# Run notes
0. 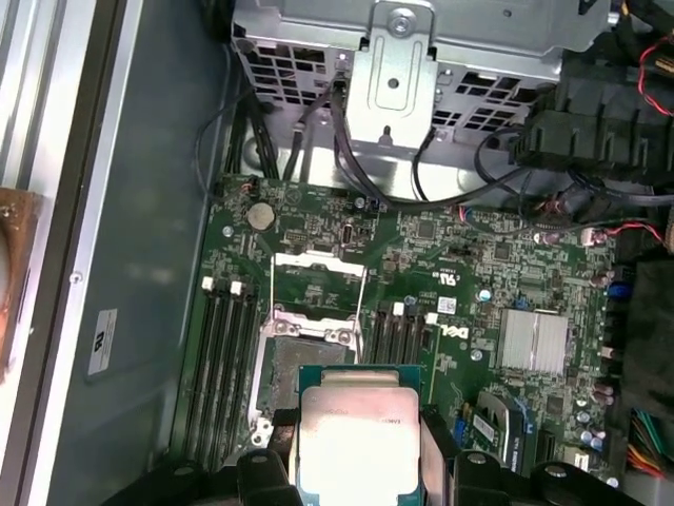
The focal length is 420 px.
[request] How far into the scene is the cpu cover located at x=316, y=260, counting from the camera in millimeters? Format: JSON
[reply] {"answer_mm": 311}
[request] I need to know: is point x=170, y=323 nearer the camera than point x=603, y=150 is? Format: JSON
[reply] {"answer": false}
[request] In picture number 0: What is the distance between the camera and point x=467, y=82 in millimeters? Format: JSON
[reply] {"answer_mm": 255}
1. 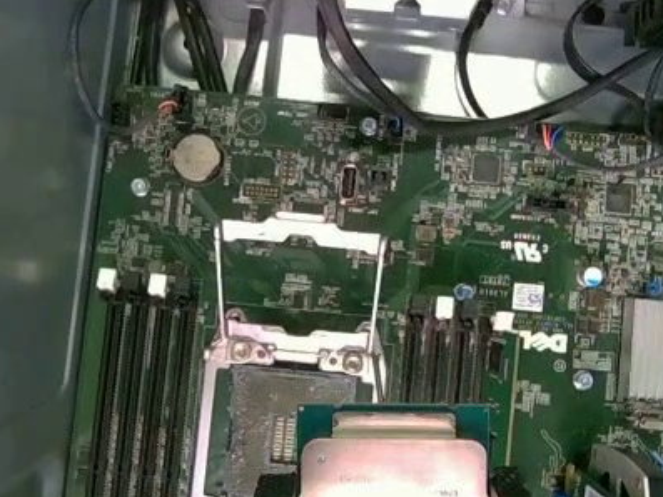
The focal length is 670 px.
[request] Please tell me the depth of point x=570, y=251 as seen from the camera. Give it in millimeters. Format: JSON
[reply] {"answer_mm": 279}
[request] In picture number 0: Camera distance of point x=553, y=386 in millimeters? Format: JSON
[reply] {"answer_mm": 302}
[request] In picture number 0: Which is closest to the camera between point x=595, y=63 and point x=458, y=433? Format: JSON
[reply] {"answer": "point x=595, y=63"}
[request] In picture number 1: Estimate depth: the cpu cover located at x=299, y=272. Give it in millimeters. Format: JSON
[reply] {"answer_mm": 281}
